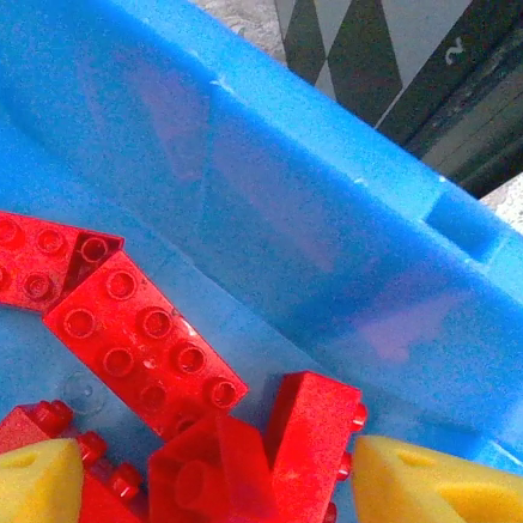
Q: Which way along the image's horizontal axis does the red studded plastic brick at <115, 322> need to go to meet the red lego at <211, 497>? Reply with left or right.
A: right
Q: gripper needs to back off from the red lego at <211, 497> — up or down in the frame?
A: up
